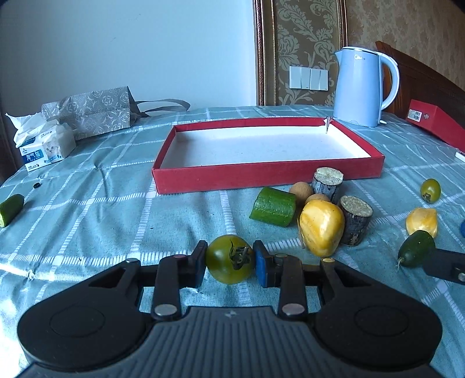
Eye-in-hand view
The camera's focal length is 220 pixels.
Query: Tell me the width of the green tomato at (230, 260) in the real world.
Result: 3.2 centimetres.
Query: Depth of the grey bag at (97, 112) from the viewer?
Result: 47.9 centimetres.
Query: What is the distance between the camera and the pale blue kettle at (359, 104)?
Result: 49.4 centimetres.
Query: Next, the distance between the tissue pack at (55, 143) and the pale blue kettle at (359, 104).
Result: 77.7 centimetres.
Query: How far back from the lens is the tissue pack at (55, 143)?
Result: 36.3 centimetres.
